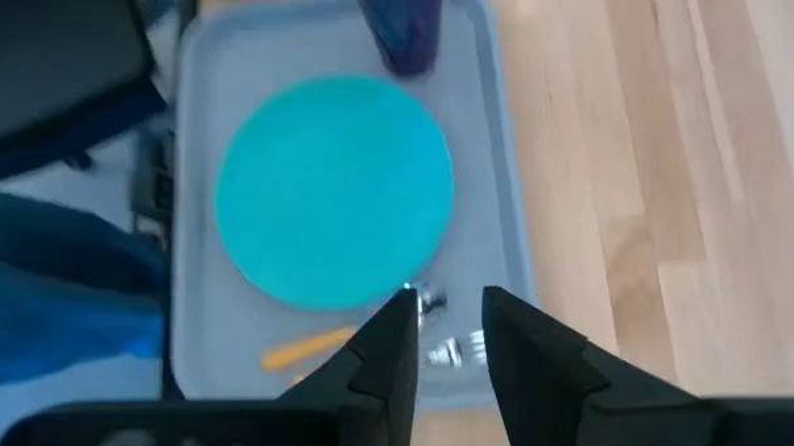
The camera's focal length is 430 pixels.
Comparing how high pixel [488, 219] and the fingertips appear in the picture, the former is higher.
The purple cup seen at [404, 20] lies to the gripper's left.
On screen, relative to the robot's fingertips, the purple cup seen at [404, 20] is higher.
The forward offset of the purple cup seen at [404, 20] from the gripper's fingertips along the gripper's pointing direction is 34.2 cm.
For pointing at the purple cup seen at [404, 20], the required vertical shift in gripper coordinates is up.
